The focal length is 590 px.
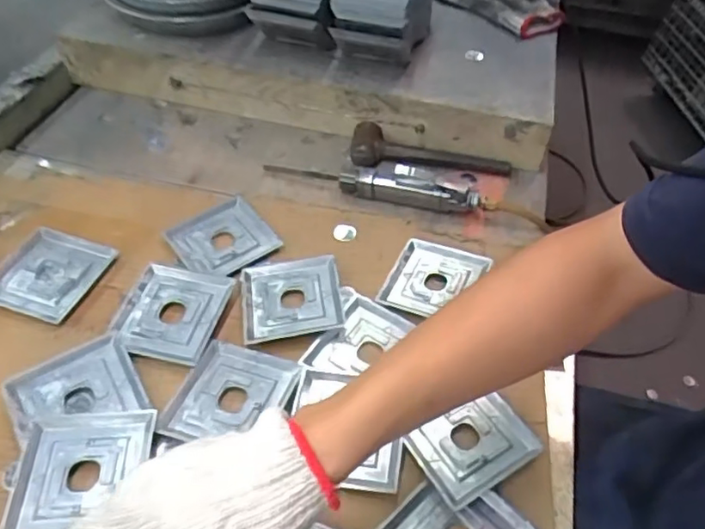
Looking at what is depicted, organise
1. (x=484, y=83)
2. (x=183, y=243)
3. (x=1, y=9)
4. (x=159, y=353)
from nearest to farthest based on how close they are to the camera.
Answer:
(x=159, y=353)
(x=183, y=243)
(x=484, y=83)
(x=1, y=9)

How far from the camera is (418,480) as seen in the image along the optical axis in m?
0.450

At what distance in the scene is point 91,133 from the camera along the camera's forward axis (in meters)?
0.737

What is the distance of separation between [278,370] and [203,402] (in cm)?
6.3

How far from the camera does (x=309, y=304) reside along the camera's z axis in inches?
21.34

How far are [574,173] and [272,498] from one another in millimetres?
1486

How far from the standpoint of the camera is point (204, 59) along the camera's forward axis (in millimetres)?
702

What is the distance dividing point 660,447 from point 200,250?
45.5 centimetres

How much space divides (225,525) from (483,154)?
0.499m

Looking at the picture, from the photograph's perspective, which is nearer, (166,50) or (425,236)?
(425,236)

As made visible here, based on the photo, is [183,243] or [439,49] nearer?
[183,243]

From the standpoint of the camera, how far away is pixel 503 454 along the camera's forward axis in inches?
17.87

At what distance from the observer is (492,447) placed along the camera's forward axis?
1.510 feet

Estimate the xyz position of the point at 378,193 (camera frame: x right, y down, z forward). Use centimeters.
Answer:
(2.9, -7.7, 63.4)

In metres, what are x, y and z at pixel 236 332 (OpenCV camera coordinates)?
(-0.101, 0.059, 0.540)

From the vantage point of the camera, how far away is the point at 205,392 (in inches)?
19.69

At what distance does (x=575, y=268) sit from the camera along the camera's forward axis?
0.355 m

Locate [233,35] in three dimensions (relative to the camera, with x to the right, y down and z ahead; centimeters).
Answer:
(-14.3, -27.8, 71.6)

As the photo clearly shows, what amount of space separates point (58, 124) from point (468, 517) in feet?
2.099

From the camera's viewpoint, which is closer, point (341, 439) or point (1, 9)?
point (341, 439)

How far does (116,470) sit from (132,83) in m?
0.494

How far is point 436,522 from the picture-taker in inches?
16.99

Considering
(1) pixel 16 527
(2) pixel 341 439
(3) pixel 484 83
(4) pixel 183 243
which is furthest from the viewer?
(3) pixel 484 83
